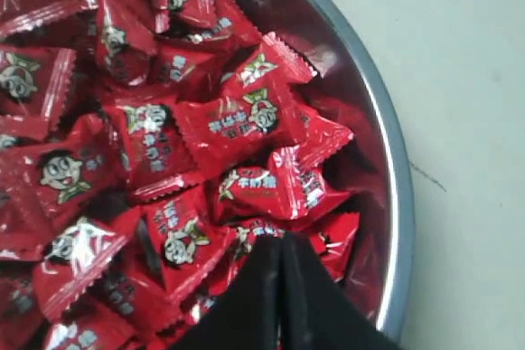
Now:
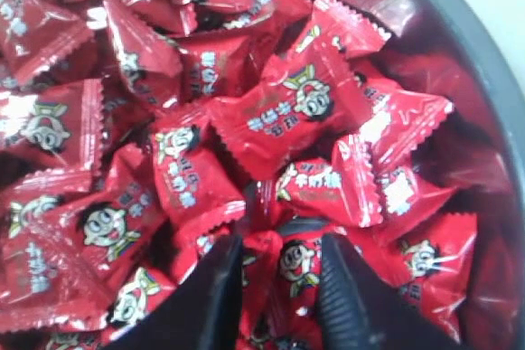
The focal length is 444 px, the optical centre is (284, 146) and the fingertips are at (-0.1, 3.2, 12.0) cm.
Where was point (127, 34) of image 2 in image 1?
[117, 15]
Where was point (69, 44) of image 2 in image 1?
[57, 13]
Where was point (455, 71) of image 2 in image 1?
[359, 112]
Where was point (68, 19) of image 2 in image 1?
out of view
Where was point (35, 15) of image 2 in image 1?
out of view
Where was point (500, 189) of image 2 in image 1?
[377, 196]
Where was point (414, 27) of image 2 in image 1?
[334, 73]
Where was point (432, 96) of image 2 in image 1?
[340, 125]
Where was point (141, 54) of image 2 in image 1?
[128, 32]
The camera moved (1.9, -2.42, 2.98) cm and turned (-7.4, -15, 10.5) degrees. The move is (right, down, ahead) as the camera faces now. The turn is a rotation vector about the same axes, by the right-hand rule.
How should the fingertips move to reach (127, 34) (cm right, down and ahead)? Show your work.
Match in image 1: (117, 15)
Lens distortion: small
With the camera's turn undone = (117, 15) rotated by (7.4, 15, -10.5) degrees = (211, -17)
Disparity in x = 211 − 127 = 84 px
Pixels from centre = 211 − 284 = -73 px
Depth = (focal length × move right − pixels from centre × move ahead) ÷ disparity = (444 × 1.9 − (-73) × 2.98) ÷ 84 = (843.6 − (-217.54)) ÷ 84 = 1061.14 ÷ 84 = 12.6 cm
Right of the camera = (x − centre x) × depth ÷ focal length = (127 − 284) × 12.6 ÷ 444 = -4.5 cm
Down from the camera = (y − centre y) × depth ÷ focal length = (34 − 146) × 12.6 ÷ 444 = -3.2 cm
Offset = (right, down, depth) − fingertips = (-4.5, -3.2, 12.6) − (-0.1, 3.2, 12.0) = (-4.4, -6.4, 0.6) cm
Between the fingers? no
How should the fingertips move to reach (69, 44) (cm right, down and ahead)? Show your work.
Match in image 1: (57, 13)
Lens distortion: small
With the camera's turn undone = (57, 13) rotated by (7.4, 15, -10.5) degrees = (159, -4)
Disparity in x = 159 − 69 = 90 px
Pixels from centre = 159 − 284 = -125 px
Depth = (focal length × move right − pixels from centre × move ahead) ÷ disparity = (444 × 1.9 − (-125) × 2.98) ÷ 90 = (843.6 − (-372.5)) ÷ 90 = 1216.1 ÷ 90 = 13.5 cm
Right of the camera = (x − centre x) × depth ÷ focal length = (69 − 284) × 13.5 ÷ 444 = -6.5 cm
Down from the camera = (y − centre y) × depth ÷ focal length = (44 − 146) × 13.5 ÷ 444 = -3.1 cm
Offset = (right, down, depth) − fingertips = (-6.5, -3.1, 13.5) − (-0.1, 3.2, 12.0) = (-6.4, -6.3, 1.5) cm
Between the fingers? no
